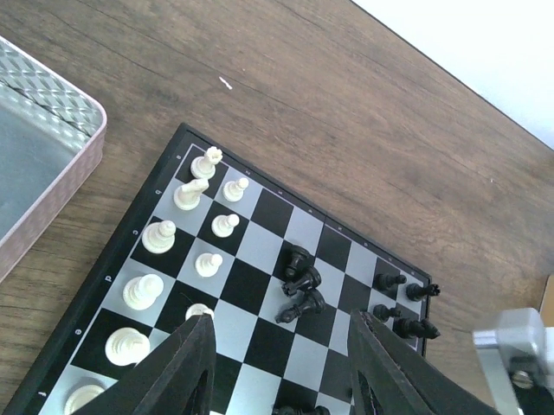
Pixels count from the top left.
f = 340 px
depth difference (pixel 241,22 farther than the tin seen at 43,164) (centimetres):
12.9
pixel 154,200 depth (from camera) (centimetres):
22.7
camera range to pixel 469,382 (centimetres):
35.3
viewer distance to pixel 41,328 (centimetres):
18.9
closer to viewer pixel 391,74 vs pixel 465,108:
pixel 391,74
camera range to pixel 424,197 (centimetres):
41.1
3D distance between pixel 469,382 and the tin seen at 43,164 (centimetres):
43.2
